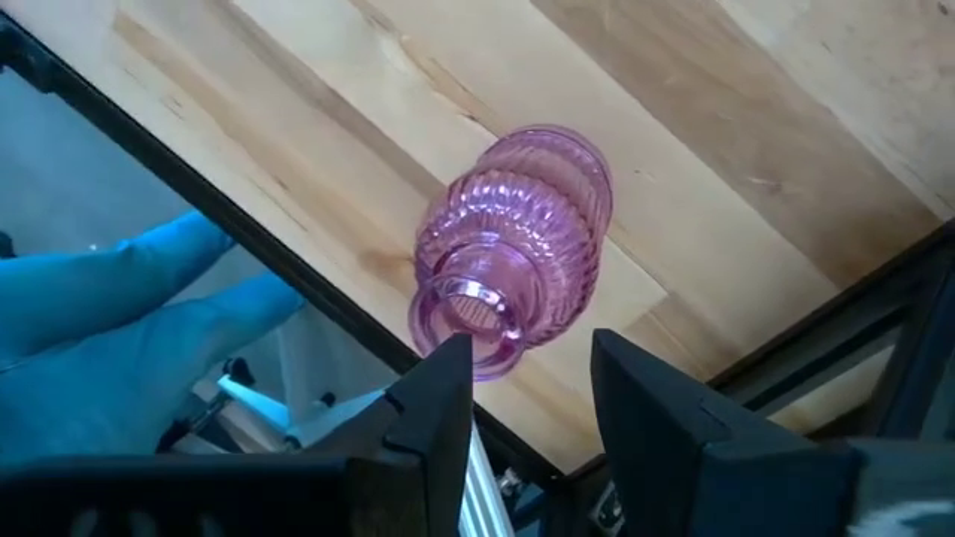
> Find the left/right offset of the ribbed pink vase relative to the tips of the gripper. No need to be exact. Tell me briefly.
Around 3 mm to the left.
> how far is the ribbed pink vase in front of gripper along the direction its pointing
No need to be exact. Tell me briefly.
Something like 36 mm.
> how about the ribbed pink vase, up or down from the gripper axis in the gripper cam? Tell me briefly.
Up.
